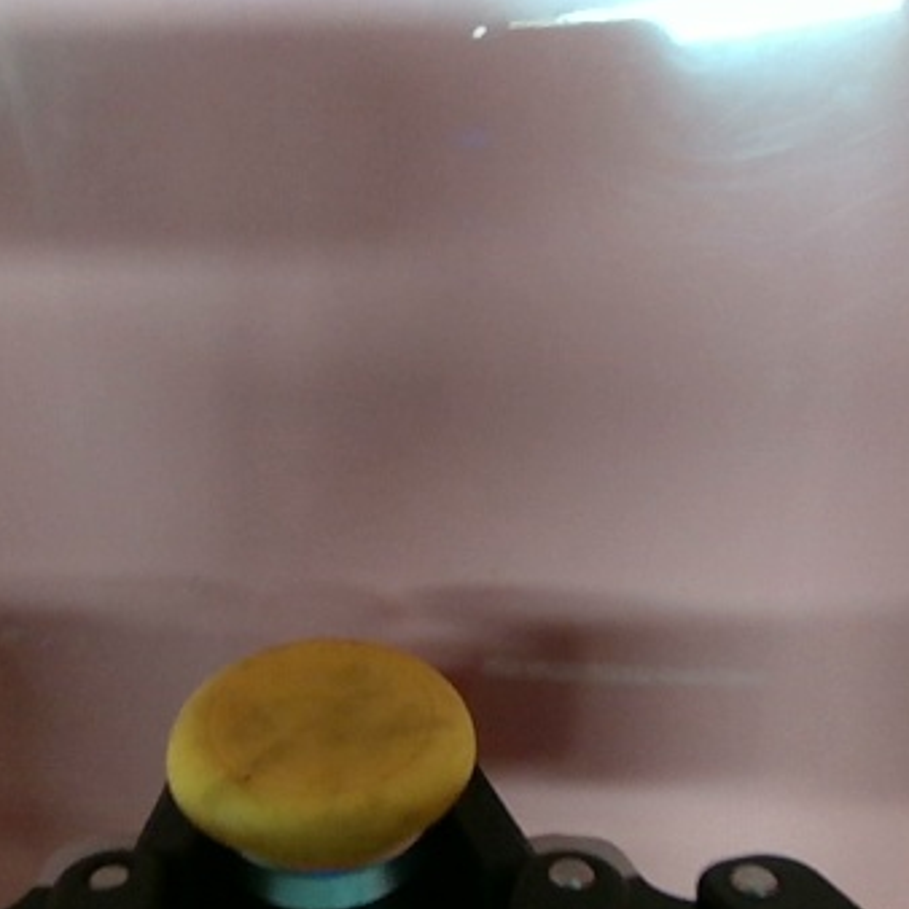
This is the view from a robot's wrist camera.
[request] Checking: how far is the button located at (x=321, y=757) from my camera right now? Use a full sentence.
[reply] The depth of the button located at (x=321, y=757) is 5.0 inches.
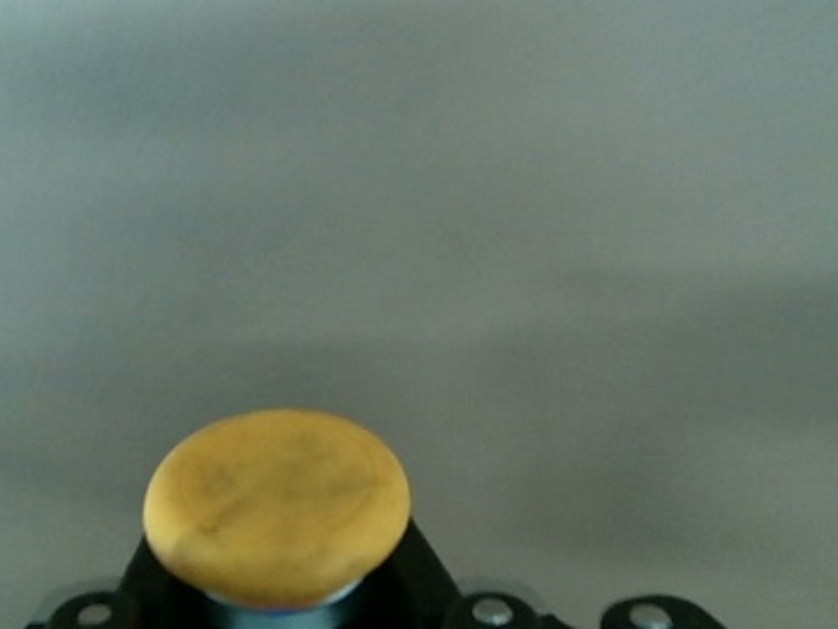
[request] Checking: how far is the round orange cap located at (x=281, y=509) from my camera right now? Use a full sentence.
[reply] The depth of the round orange cap located at (x=281, y=509) is 5.2 inches.
